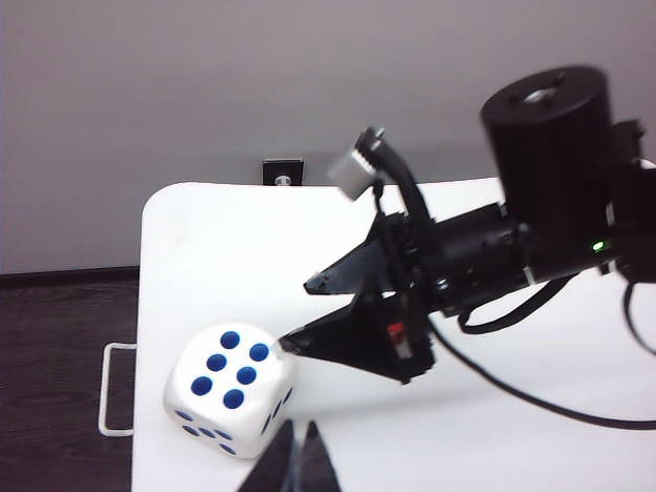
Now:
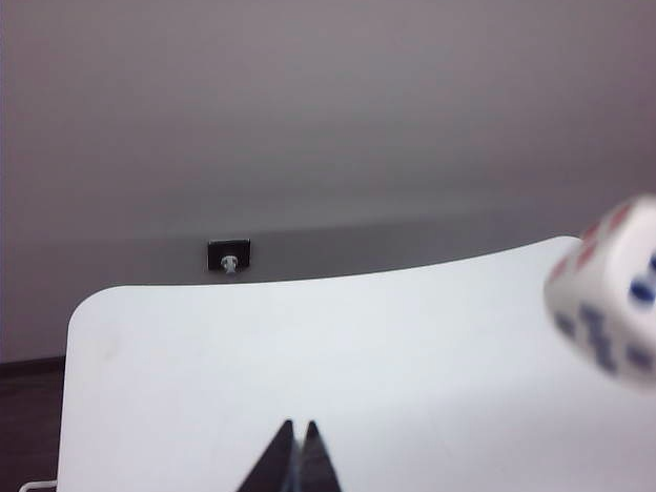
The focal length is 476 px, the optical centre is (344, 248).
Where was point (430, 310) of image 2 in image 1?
hidden
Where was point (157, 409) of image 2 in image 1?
[222, 288]
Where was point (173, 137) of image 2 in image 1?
[233, 48]
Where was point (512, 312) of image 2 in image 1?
hidden
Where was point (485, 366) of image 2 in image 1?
hidden
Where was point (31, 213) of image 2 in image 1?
[100, 123]
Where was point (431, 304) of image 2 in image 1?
hidden
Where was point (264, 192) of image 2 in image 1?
[318, 110]
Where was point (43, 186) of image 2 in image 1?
[111, 96]
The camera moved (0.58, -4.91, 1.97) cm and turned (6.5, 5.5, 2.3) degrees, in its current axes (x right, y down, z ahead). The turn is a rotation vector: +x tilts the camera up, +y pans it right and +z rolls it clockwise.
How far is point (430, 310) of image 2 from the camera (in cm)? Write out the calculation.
In image 1: hidden, so can't triangulate
Depth ≈ 59.7 cm
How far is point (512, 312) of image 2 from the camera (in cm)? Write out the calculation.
In image 1: hidden, so can't triangulate
Depth ≈ 61.9 cm
